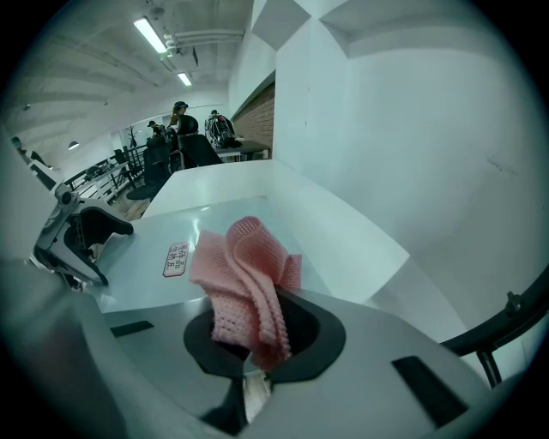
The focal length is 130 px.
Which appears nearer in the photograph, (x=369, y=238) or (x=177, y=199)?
(x=369, y=238)

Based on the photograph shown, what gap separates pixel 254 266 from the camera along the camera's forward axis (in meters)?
0.09

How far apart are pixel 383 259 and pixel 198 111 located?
221.70 inches

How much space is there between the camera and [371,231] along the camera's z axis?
266 mm

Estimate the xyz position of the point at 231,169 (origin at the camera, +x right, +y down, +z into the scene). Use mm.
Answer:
(-213, -252, 595)

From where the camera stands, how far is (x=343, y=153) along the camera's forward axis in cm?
34.6

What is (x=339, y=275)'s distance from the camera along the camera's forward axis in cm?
18.1

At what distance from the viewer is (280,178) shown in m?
0.50

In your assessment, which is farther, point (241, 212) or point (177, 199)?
point (177, 199)

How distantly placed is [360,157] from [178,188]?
0.62 meters

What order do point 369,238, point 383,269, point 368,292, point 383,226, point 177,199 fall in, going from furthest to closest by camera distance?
1. point 177,199
2. point 383,226
3. point 369,238
4. point 383,269
5. point 368,292

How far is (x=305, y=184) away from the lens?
46.3 centimetres

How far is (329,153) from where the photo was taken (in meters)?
0.39

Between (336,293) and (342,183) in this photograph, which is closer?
(336,293)

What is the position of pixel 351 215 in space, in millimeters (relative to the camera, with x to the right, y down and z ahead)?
(204, -13, 316)

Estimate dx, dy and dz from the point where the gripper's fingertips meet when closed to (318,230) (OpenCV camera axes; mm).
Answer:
(100, -33, 159)

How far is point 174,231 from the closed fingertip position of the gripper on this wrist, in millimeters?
165

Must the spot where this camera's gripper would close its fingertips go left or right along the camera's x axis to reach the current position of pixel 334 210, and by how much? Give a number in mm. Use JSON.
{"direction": "right", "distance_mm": 168}

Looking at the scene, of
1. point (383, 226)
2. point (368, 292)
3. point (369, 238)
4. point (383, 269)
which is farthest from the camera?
point (383, 226)

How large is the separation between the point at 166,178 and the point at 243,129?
1.94m

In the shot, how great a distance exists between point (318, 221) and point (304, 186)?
0.20 metres

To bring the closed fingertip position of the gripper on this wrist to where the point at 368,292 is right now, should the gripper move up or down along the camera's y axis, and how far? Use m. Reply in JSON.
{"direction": "down", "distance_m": 0.055}

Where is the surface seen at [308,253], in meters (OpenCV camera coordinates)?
(0.058, 0.056, 0.216)

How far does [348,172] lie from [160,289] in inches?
18.72

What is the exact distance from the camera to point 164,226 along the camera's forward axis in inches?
6.96

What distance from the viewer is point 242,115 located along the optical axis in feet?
7.51

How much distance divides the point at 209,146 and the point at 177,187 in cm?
96.9
